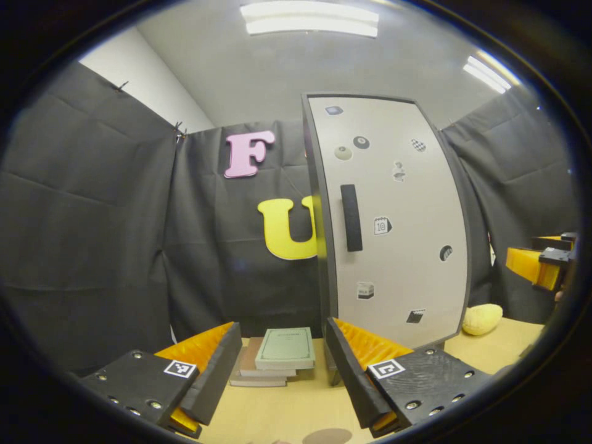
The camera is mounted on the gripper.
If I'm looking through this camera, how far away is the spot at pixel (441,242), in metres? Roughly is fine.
Approximately 0.40 m

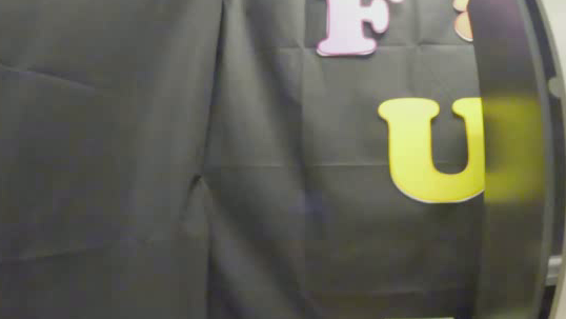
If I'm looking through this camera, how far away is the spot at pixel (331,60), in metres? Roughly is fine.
Approximately 1.01 m

